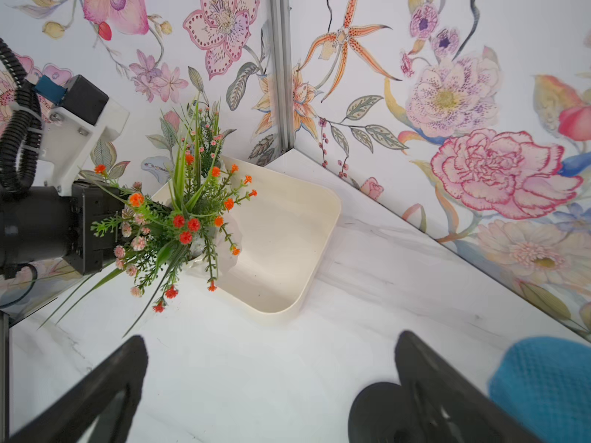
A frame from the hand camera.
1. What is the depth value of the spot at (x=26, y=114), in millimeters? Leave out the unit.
148
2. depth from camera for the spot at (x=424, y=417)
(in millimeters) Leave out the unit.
86
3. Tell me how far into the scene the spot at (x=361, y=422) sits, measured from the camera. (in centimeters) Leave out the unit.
33.2
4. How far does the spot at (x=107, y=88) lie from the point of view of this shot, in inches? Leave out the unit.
14.2
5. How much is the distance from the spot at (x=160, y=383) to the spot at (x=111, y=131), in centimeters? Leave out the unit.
34.8
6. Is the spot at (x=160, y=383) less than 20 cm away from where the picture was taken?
No
